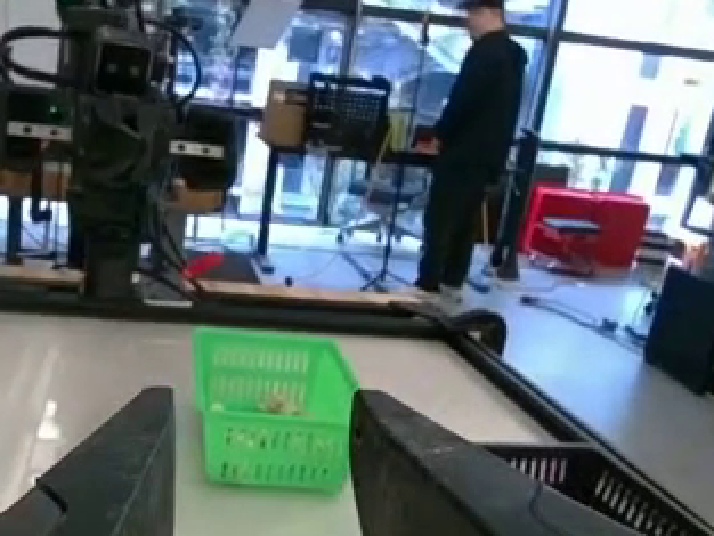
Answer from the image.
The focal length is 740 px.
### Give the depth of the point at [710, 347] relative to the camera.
3348 millimeters

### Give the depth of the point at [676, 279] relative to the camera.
3575 millimeters

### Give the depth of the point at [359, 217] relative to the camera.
4429 millimeters

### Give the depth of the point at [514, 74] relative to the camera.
3542 millimeters

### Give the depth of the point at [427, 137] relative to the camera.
4251 millimeters

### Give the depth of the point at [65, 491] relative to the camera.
68 millimeters

